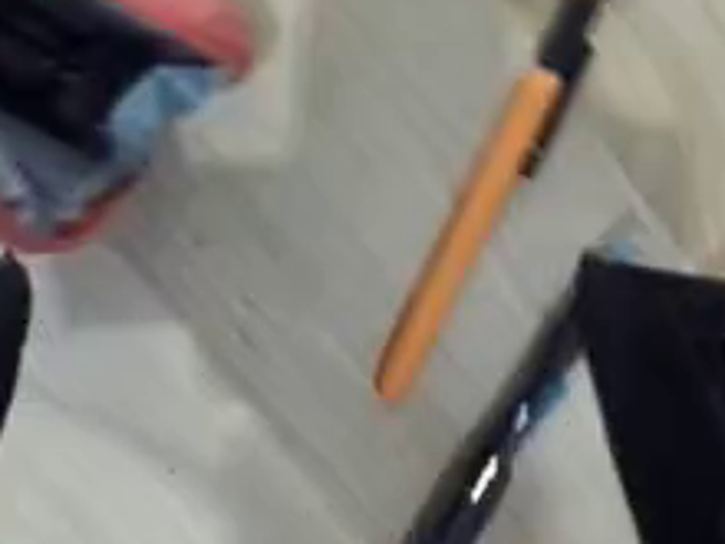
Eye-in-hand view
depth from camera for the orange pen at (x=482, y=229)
approximately 14.3 inches
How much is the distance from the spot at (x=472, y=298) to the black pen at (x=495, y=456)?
approximately 2.0 inches
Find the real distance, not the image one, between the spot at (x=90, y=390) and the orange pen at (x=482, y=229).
approximately 5.1 inches
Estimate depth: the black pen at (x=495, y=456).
approximately 15.3 inches
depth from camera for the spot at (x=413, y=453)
approximately 15.4 inches
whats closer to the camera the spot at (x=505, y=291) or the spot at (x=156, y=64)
the spot at (x=156, y=64)
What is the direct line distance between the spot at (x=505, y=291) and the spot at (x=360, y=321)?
approximately 1.8 inches
